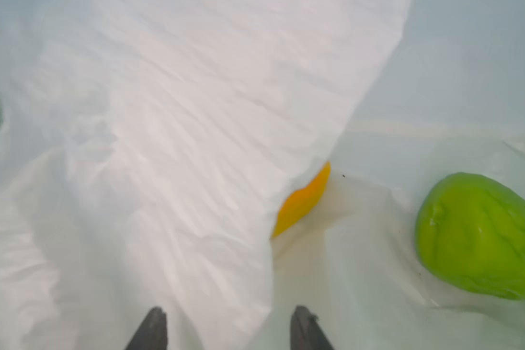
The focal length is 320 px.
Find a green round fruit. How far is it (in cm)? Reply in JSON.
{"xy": [487, 234], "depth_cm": 20.5}
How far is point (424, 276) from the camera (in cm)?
24.2
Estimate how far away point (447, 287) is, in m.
0.236
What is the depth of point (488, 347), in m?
0.212
